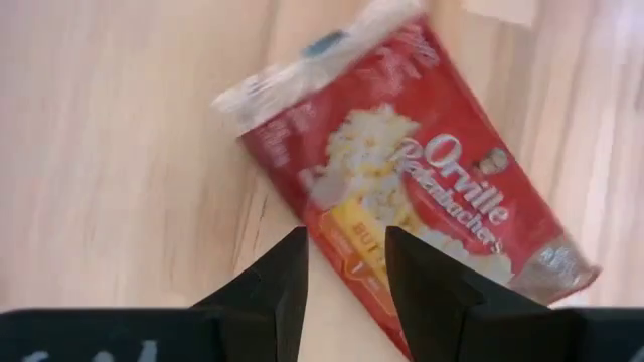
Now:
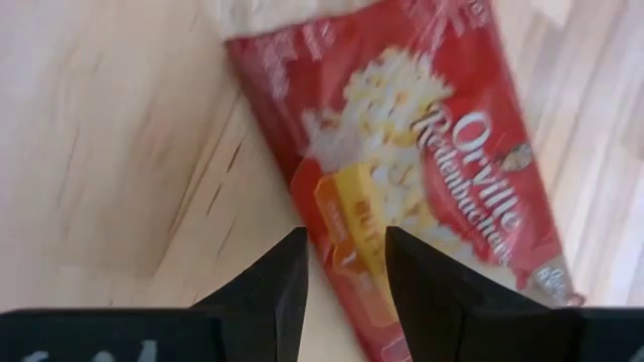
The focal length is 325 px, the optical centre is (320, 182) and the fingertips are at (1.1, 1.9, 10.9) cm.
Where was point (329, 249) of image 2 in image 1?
[340, 262]
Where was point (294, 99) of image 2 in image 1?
[292, 163]
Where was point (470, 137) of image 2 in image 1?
[442, 154]
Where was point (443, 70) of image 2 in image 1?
[407, 110]
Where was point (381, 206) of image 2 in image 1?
[375, 224]
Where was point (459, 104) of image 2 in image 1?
[427, 131]
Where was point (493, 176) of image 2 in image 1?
[473, 181]
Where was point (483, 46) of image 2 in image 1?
[441, 80]
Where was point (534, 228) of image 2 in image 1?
[526, 217]
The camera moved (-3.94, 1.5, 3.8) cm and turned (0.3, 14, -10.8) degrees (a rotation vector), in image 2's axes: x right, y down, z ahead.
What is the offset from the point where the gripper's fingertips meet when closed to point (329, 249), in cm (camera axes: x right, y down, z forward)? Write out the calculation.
Match in image 1: (340, 262)
Lens distortion: small
Without the rotation = (340, 262) rotated by (-0.3, -14, 10.8) degrees = (244, 260)
Shift in x = 244 - 329 = -85 px
Pixels from centre = 244 - 320 = -76 px
Depth = (focal length · move right - pixels from centre · move ahead) / shift = (325 · (-3.94) - (-76) · 3.8) / (-85) = (-1280.5 - (-288.8)) / (-85) = -991.7 / (-85) = 11.7 cm
Right of the camera = (x - centre x) · depth / focal length = (329 - 320) · 11.7 / 325 = 0.3 cm
Down from the camera = (y - centre y) · depth / focal length = (249 - 182) · 11.7 / 325 = 2.4 cm
Offset = (right, down, depth) - fingertips = (0.3, 2.4, 11.7) - (1.1, 1.9, 10.9) = (-0.8, 0.5, 0.8) cm
Would closing now pinch that exact spot? maybe
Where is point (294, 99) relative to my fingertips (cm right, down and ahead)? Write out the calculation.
Match in image 1: (292, 163)
Lens distortion: small
Without the rotation = (292, 163) rotated by (-0.3, -14, 10.8) degrees = (213, 151)
Shift in x = 213 - 294 = -81 px
Pixels from centre = 213 - 320 = -107 px
Depth = (focal length · move right - pixels from centre · move ahead) / shift = (325 · (-3.94) - (-107) · 3.8) / (-81) = (-1280.5 - (-406.6)) / (-81) = -873.9 / (-81) = 10.8 cm
Right of the camera = (x - centre x) · depth / focal length = (294 - 320) · 10.8 / 325 = -0.9 cm
Down from the camera = (y - centre y) · depth / focal length = (99 - 182) · 10.8 / 325 = -2.8 cm
Offset = (right, down, depth) - fingertips = (-0.9, -2.8, 10.8) - (1.1, 1.9, 10.9) = (-2.0, -4.7, -0.1) cm
Would closing now pinch that exact spot? no
